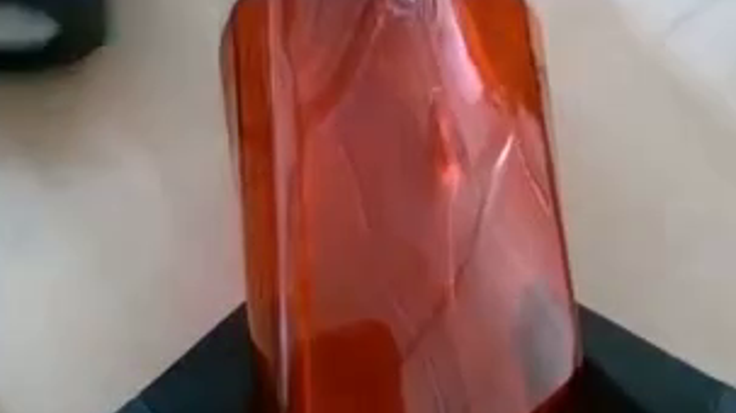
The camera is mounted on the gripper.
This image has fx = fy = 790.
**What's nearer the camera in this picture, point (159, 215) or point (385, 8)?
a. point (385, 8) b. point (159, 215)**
a.

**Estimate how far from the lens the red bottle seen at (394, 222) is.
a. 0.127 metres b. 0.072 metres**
b.

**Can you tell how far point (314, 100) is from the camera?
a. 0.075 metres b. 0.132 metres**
a.

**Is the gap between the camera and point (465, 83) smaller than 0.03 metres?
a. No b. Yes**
a.

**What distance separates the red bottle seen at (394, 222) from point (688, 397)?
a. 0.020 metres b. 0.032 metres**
b.

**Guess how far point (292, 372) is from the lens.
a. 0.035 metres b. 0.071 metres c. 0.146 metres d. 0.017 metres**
b.

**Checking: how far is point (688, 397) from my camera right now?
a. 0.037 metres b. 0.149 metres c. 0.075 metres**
c.

